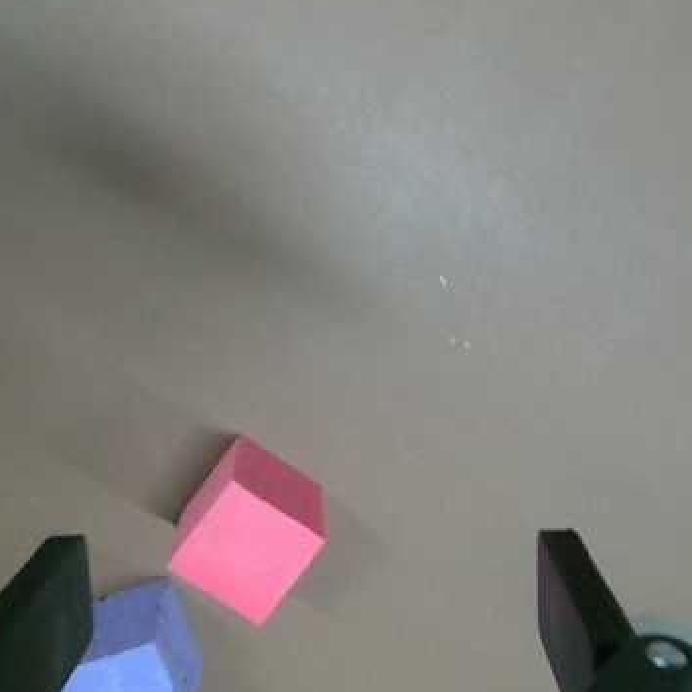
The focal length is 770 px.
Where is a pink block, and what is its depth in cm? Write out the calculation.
Position in the image: (253, 525)
Opposite edges: (210, 593), (293, 468)
Size in the image = √((293 − 210)² + (593 − 468)²) = 150 px
Physical size ≈ 7.8 cm
Distance = focal length × physical size ÷ size in the image = 770 × 7.8 ÷ 150 = 40.0 cm
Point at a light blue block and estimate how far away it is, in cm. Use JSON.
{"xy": [135, 683], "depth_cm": 39.3}
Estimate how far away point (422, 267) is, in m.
0.429
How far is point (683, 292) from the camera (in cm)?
44.6
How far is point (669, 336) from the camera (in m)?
0.450
